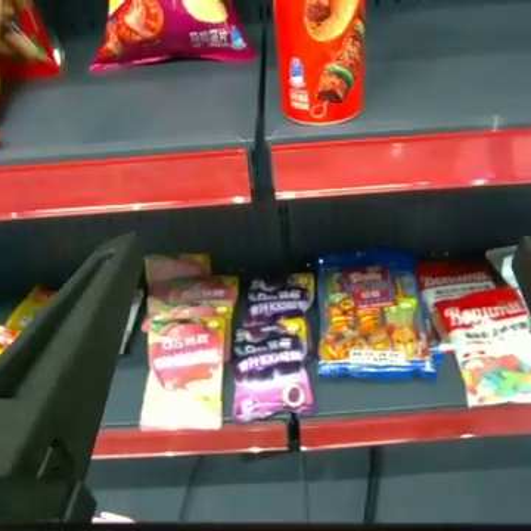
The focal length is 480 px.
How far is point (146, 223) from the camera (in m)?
0.76
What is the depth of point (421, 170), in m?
0.35
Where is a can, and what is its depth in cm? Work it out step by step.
Position in the image: (319, 24)
Edge pixels: (278, 62), (363, 62)
Size in the image = 363 − 278 = 85 px
True size ≈ 6.2 cm
Distance = focal length × true size / size in the image = 480 × 6.2 / 85 = 35.0 cm
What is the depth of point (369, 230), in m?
0.79
